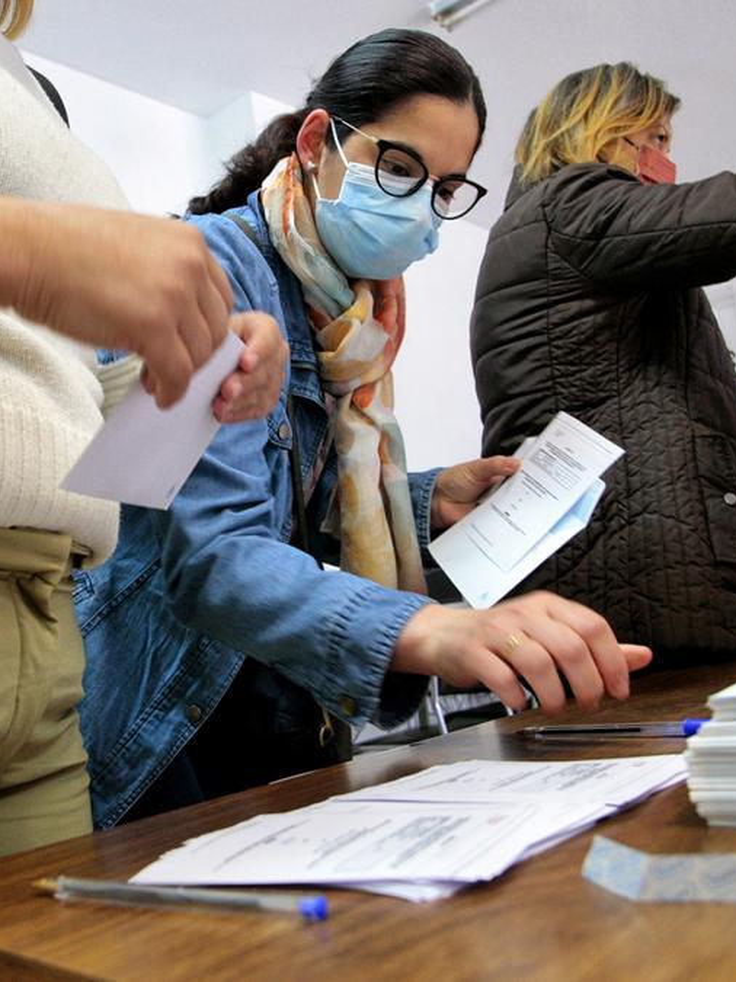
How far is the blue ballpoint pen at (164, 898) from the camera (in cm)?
41.5
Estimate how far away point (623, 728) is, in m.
0.744
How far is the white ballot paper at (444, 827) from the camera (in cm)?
47.9
